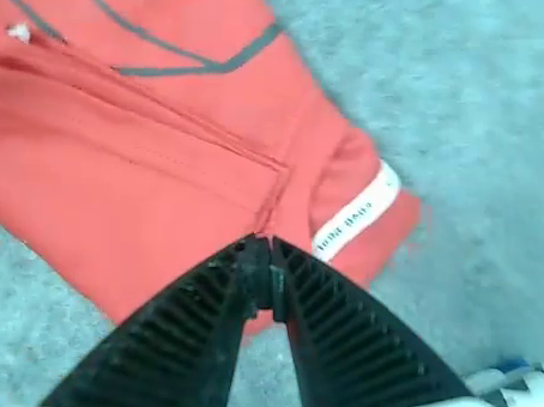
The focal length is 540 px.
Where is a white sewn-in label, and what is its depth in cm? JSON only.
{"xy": [354, 214], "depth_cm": 20.9}
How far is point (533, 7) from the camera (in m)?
0.216
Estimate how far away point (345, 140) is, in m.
0.205
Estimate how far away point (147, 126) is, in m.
0.195
